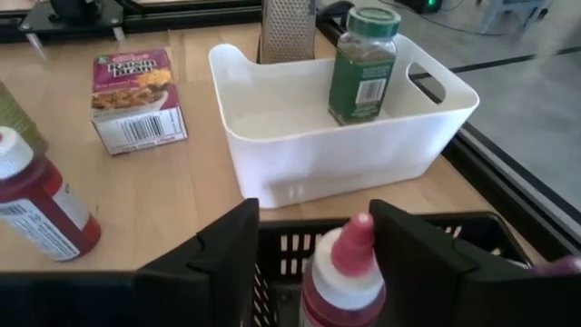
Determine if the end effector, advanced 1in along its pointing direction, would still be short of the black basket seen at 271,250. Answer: yes
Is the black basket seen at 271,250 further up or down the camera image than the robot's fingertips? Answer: The black basket seen at 271,250 is further down in the camera image.
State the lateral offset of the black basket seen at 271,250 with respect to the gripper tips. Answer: Maybe 2.1cm left.
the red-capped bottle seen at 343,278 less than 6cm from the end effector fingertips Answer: yes
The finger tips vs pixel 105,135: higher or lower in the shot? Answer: The finger tips are lower in the shot.
